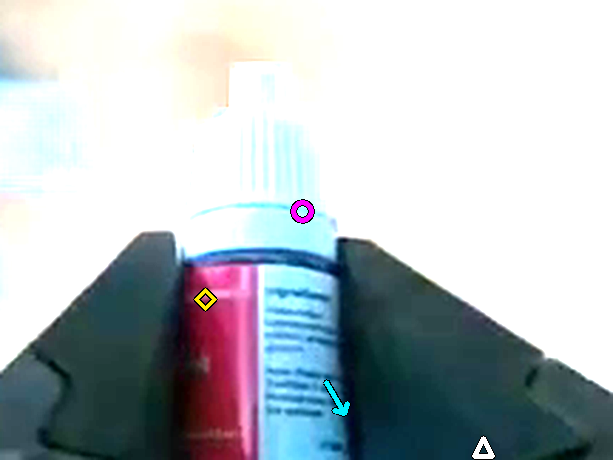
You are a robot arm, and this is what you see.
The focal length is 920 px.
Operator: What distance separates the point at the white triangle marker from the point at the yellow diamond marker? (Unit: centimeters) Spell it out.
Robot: Three centimetres
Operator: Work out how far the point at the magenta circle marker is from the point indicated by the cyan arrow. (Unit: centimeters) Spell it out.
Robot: Two centimetres
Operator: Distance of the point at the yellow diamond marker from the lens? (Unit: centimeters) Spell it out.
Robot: Nine centimetres
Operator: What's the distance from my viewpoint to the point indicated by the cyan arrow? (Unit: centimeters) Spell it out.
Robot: Nine centimetres
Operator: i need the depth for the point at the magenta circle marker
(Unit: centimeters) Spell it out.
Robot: Ten centimetres
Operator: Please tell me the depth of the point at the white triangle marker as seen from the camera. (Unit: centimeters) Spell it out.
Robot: Seven centimetres
